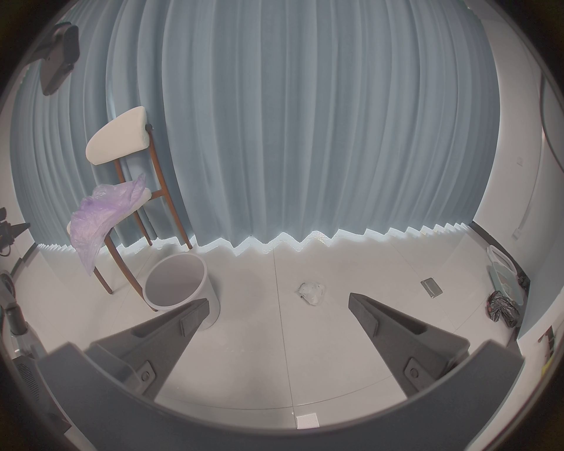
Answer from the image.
The picture puts the spot at pixel (377, 337) at a depth of 64 millimeters.
The scene depth at the spot at pixel (169, 215) is 717 millimeters.
As the crow flies, the spot at pixel (159, 304) to the spot at pixel (169, 215) is 502 millimeters.
The difference in camera distance, the spot at pixel (170, 260) minus the spot at pixel (159, 304), is 93 millimeters.
